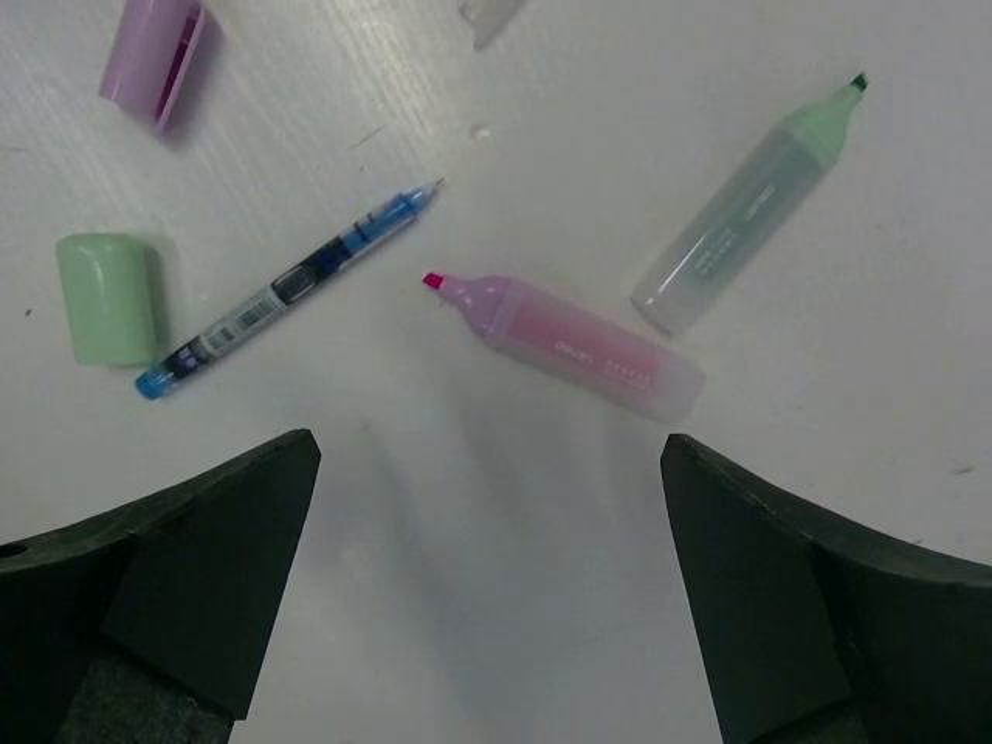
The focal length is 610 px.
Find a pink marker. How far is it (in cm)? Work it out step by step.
Position in the image: (518, 318)
Edge pixels: (426, 278), (696, 399)
Apparent span = sqrt((696 - 426)^2 + (399 - 278)^2) = 296 px
Physical span: about 10.7 cm
Distance = focal length * physical span / apparent span = 610 * 10.7 / 296 = 22.1 cm
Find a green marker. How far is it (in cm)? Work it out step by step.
Position in the image: (794, 158)
Edge pixels: (651, 321), (865, 78)
Apparent span = sqrt((865 - 651)^2 + (321 - 78)^2) = 324 px
Physical span: about 10.5 cm
Distance = focal length * physical span / apparent span = 610 * 10.5 / 324 = 19.8 cm
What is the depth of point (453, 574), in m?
0.235
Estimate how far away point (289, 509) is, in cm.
13.3
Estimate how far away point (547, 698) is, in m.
0.254
